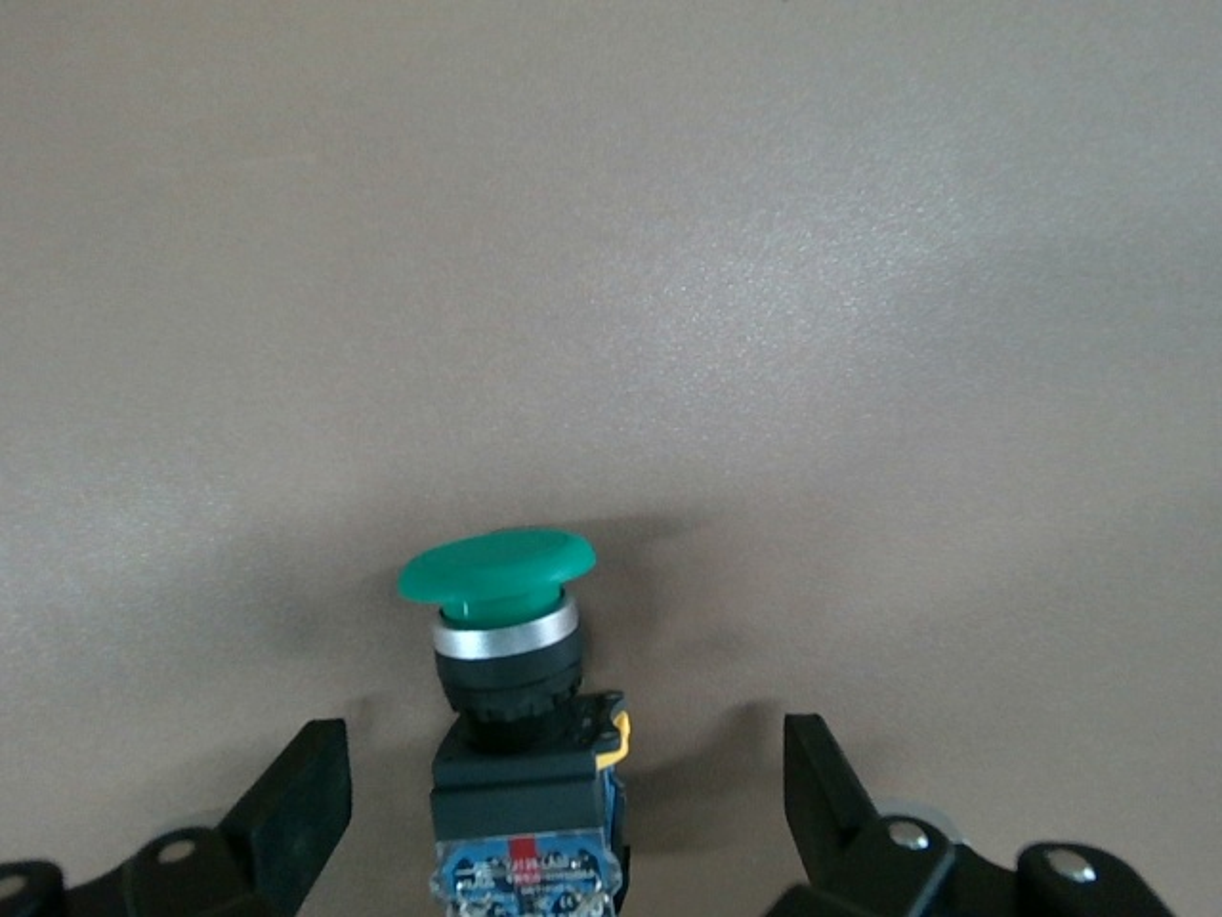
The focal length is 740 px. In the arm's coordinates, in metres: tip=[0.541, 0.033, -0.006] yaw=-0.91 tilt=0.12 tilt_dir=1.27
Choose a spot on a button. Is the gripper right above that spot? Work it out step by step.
Button: at (501, 631)
Spot straight below the gripper: (566, 730)
Offset right in the picture ≈ -0.009 m
Offset up in the picture ≈ 0.030 m
Picture right, in the arm's axes = (cos(yaw), sin(yaw)) = (cos(-0.91), sin(-0.91)) = (0.614, -0.790)
Picture up, in the arm's axes = (-sin(yaw), cos(yaw)) = (0.790, 0.614)
Move = offset right * picture right + offset up * picture up = -0.009 * (0.614, -0.790) + 0.030 * (0.790, 0.614) = (0.018, 0.026) m
New position = tip + move = (0.541, 0.033) + (0.018, 0.026) = (0.559, 0.059) m
Distance to move = sqrt(0.018^2 + 0.026^2) = 0.032 m
Lined up (within 0.02 m)? 0.032 >= 0.02, so no
